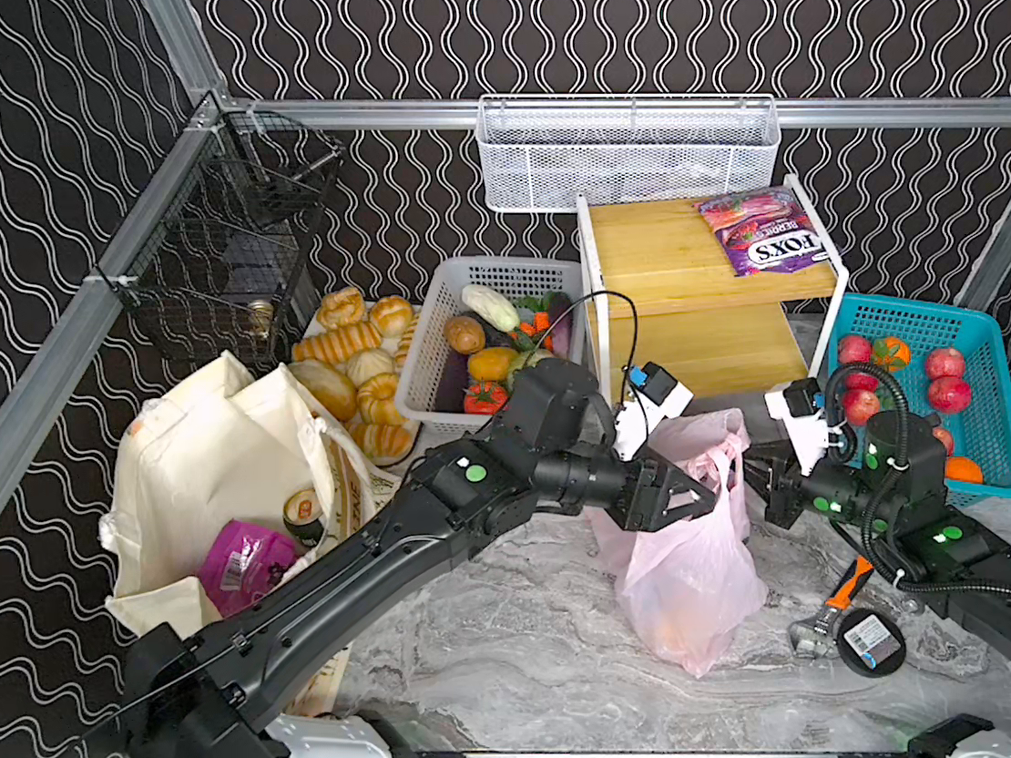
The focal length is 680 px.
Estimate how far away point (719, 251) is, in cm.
83.4
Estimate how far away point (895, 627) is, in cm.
86.5
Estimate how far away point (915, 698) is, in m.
0.832
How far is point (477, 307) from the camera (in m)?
1.149
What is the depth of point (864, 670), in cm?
83.5
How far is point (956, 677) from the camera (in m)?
0.844
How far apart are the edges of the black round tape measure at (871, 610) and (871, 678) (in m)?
0.080
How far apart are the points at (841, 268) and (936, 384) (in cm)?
40.5
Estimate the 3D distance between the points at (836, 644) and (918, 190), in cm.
70.0
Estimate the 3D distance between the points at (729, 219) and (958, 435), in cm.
53.4
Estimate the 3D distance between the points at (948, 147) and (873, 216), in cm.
14.4
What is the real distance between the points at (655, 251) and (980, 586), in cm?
50.1
